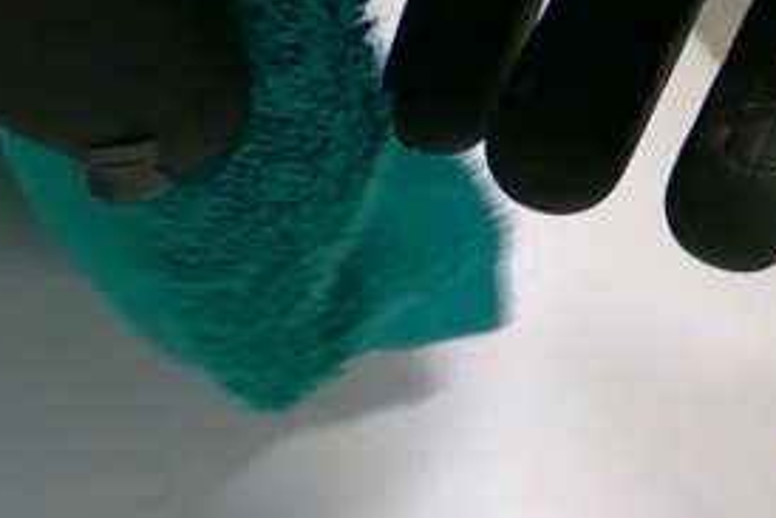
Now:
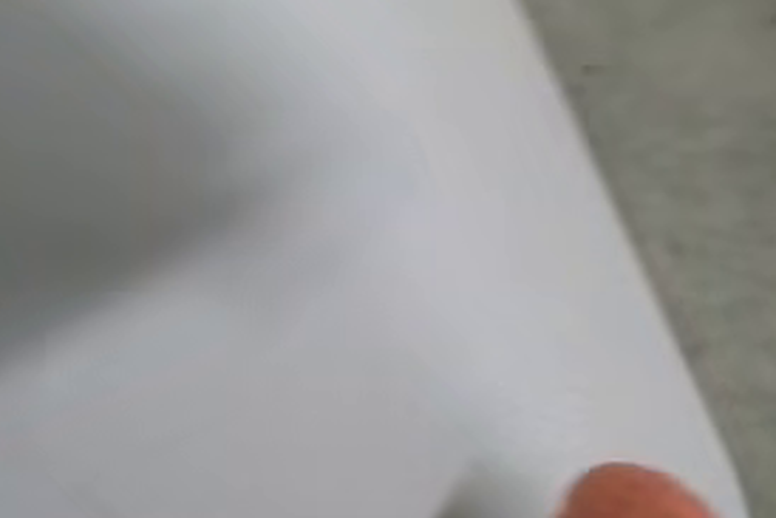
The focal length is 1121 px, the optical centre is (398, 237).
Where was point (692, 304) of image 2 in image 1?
out of view
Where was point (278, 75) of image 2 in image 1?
[718, 277]
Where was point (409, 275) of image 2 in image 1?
out of view
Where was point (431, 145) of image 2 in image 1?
out of view
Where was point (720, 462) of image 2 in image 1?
out of view
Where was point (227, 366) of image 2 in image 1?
[753, 455]
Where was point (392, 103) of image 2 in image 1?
out of view
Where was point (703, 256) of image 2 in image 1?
out of view
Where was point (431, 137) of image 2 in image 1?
out of view
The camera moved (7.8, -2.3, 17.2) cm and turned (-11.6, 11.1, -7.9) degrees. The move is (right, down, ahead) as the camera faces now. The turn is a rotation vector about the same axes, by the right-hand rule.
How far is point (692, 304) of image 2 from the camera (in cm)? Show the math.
In image 1: out of view, so can't triangulate
Estimated depth ≈ 54.4 cm
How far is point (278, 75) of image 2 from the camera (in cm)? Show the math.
In image 1: (718, 277)
Lens distortion: small
With the camera's turn undone = (718, 277) rotated by (11.6, -11.1, 7.9) degrees = (502, 79)
Disparity in x = 502 − 278 = 224 px
Pixels from centre = 502 − 398 = 104 px
Depth = (focal length × move right − pixels from centre × move ahead) ÷ disparity = (1121 × 7.8 − 104 × 17.2) ÷ 224 = (8743.8 − 1788.8) ÷ 224 = 6955 ÷ 224 = 31.0 cm
